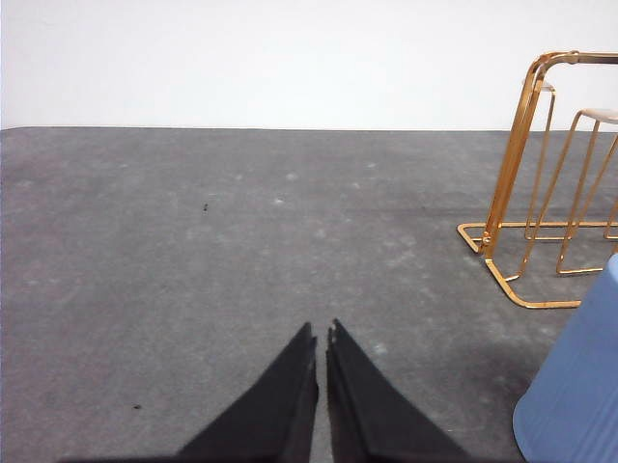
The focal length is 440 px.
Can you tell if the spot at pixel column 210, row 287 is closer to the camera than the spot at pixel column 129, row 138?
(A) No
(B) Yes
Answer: B
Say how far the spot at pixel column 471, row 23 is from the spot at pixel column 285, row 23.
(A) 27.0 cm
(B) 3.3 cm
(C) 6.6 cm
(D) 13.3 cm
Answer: A
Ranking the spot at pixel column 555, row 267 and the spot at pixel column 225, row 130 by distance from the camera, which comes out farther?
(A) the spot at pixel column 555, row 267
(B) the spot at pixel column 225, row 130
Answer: B
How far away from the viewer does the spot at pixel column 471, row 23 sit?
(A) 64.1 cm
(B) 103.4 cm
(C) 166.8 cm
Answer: A
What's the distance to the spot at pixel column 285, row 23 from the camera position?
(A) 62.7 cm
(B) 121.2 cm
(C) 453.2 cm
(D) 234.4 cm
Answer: A
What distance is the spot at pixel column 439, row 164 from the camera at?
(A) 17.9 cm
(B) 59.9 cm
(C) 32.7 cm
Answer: B
